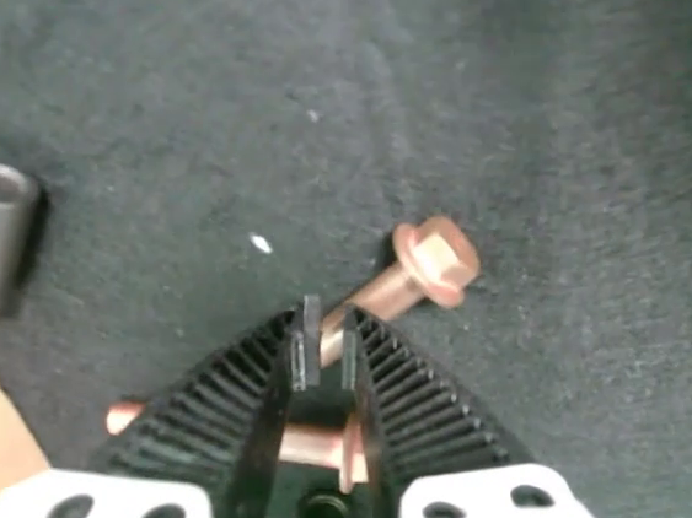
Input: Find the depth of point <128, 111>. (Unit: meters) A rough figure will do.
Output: Roughly 0.14 meters from the viewpoint.
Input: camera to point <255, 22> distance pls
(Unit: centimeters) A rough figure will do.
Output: Roughly 13 centimeters from the viewpoint.
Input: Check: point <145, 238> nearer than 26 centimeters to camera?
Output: yes
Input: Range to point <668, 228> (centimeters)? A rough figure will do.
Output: 13 centimeters from the camera.
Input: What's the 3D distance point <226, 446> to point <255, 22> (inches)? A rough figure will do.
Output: About 4 inches.
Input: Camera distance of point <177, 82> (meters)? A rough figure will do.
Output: The camera is 0.14 meters from point <177, 82>.
